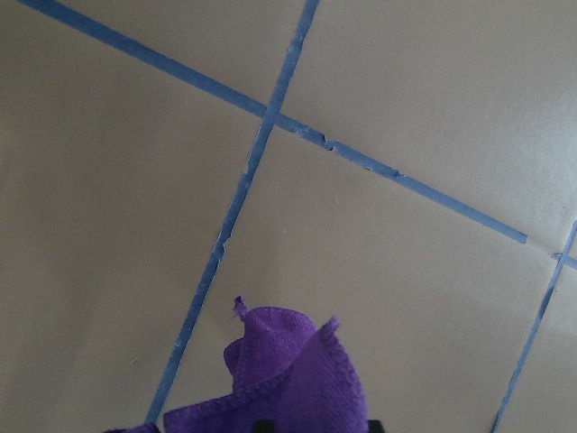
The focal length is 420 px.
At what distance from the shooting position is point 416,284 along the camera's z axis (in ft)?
1.32

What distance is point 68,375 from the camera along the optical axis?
28.9 cm

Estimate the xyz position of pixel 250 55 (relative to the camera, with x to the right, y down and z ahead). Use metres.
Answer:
(-0.028, -0.117, 0.300)

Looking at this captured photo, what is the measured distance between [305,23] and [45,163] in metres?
0.20

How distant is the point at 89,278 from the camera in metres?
0.28

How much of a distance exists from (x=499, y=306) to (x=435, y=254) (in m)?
0.12

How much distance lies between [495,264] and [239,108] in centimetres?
31.6

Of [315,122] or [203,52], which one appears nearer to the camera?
[203,52]

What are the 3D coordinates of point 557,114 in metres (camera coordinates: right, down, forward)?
(0.284, -0.111, 0.441)

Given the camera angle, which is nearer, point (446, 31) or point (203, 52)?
point (203, 52)

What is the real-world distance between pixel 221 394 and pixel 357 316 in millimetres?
135

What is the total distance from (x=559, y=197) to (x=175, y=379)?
0.44 m

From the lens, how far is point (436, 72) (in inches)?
14.52

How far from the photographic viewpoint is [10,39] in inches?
9.56

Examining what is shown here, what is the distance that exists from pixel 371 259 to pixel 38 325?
26.2cm

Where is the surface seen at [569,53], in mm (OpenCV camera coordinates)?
(291, -172, 432)

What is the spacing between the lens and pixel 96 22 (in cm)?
25.9

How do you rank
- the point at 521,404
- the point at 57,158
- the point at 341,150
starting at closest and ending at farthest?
the point at 57,158, the point at 341,150, the point at 521,404

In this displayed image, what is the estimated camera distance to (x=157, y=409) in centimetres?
31.9

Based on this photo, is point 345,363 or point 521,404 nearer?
point 345,363

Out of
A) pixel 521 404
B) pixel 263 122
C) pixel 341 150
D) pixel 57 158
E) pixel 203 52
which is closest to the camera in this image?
pixel 57 158

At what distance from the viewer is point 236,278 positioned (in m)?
0.33

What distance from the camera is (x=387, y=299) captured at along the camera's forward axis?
0.39 metres
